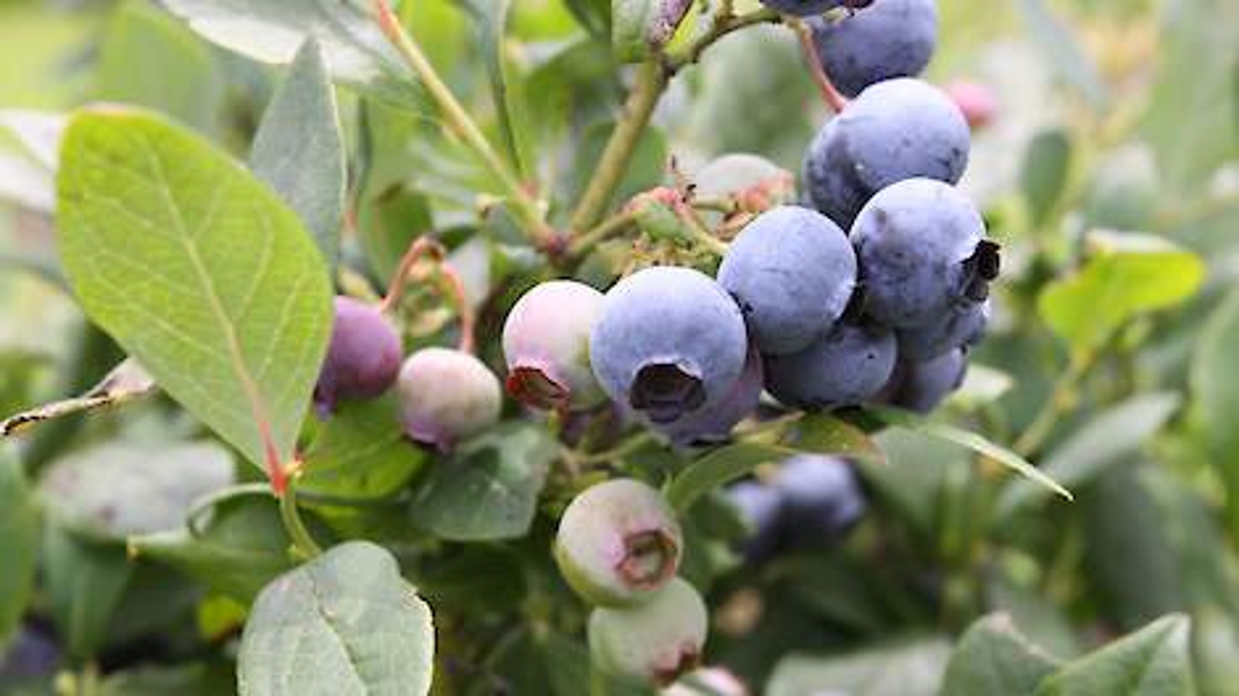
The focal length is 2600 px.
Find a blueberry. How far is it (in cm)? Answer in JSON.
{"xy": [884, 146], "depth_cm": 24.3}
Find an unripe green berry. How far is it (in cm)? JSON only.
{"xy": [618, 544], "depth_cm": 25.0}
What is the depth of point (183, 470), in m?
0.32
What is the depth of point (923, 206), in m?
0.23
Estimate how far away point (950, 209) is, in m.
0.24
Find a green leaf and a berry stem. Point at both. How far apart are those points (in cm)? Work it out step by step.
Green leaf: at (196, 275), depth ~ 23.4 cm
Berry stem: at (818, 69), depth ~ 25.7 cm
Gap across the image ~ 6.1 cm
Depth gap = 25.7 - 23.4 = 2.3 cm
Distance = sqrt(gap across the image**2 + depth gap**2) = sqrt(6.1**2 + 2.3**2) = 6.5 cm
